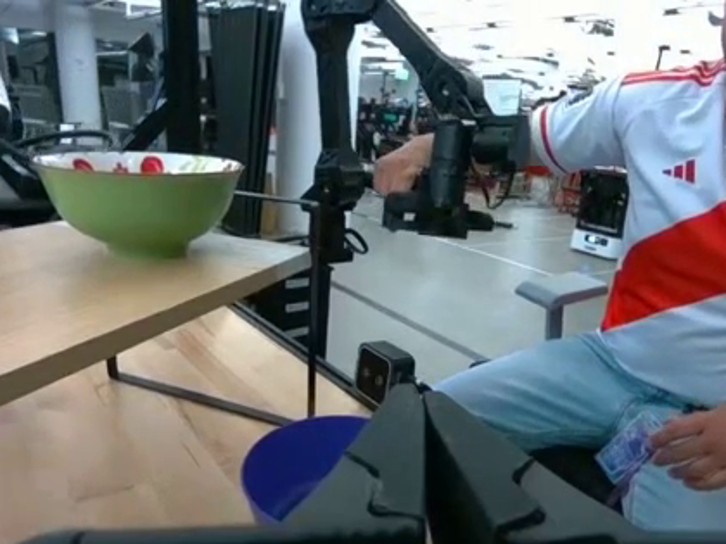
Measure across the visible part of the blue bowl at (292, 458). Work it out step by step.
Real size ≈ 7.3 cm
Edges: (249, 501), (334, 417)
Apparent size = √((334 − 249)² + (501 − 417)²) = 120 px
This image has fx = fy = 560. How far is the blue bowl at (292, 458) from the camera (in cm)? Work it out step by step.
Distance from the camera = focal length × real size / apparent size = 560 × 7.3 / 120 = 34.1 cm
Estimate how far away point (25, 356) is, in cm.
22.3
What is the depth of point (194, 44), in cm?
69.1
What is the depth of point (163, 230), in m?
0.347
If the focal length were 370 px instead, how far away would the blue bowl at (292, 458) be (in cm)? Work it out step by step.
Distance from the camera = focal length × real size / apparent size = 370 × 7.3 / 120 = 22.5 cm
